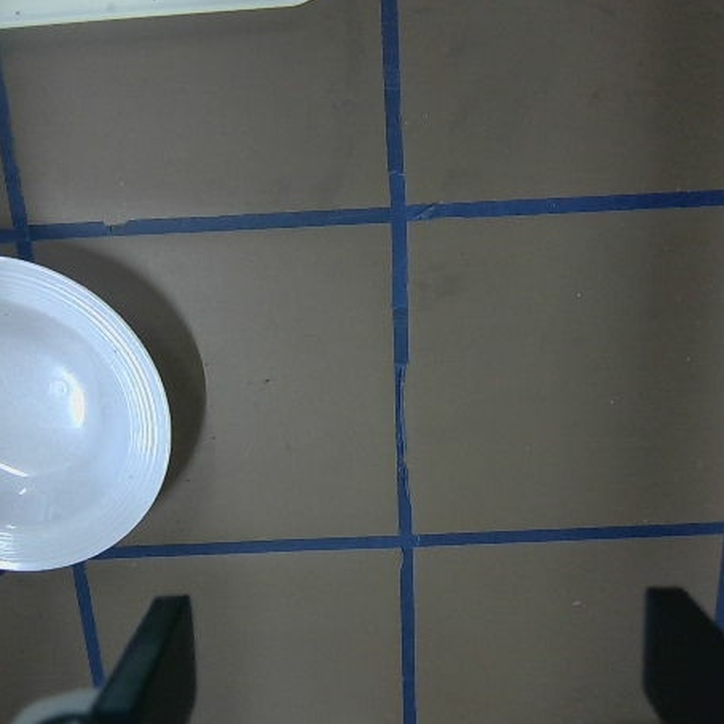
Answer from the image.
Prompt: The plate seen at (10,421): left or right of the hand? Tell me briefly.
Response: Left, that's it.

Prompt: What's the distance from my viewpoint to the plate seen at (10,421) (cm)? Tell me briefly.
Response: I'd estimate 51.2 cm.

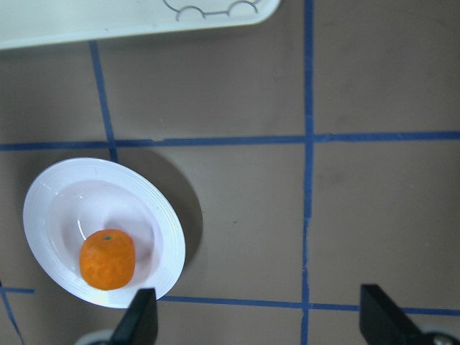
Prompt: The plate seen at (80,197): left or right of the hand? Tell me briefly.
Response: Left, that's it.

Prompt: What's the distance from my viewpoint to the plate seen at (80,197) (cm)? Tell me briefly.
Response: I'd estimate 43.8 cm.

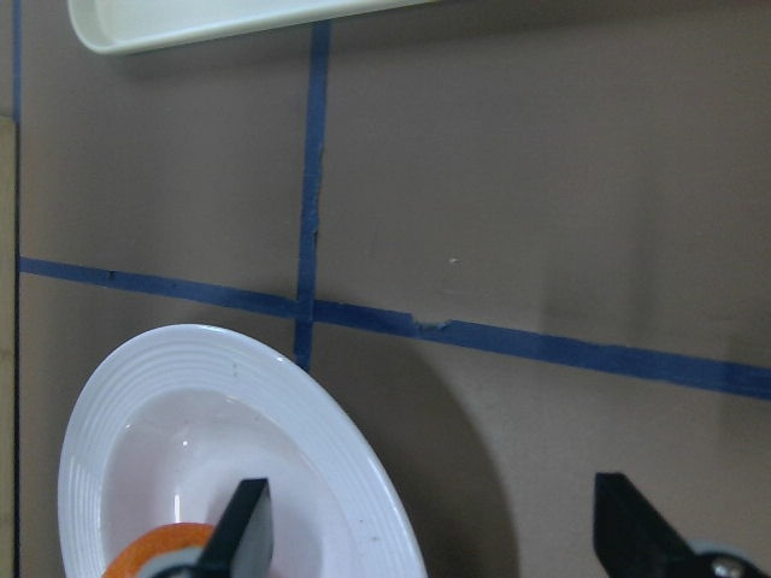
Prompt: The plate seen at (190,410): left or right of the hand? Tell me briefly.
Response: Left, that's it.

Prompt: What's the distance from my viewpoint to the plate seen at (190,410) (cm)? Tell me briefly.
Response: I'd estimate 26.0 cm.

